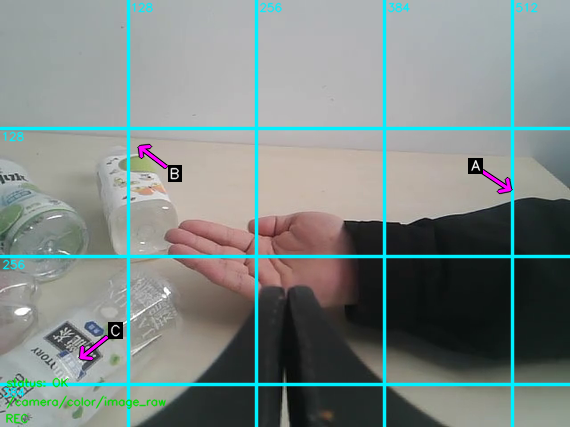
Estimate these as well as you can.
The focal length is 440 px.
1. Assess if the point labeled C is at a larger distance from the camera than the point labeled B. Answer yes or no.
No
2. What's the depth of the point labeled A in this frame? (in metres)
About 0.612 metres
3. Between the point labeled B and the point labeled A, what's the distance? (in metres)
About 0.533 metres
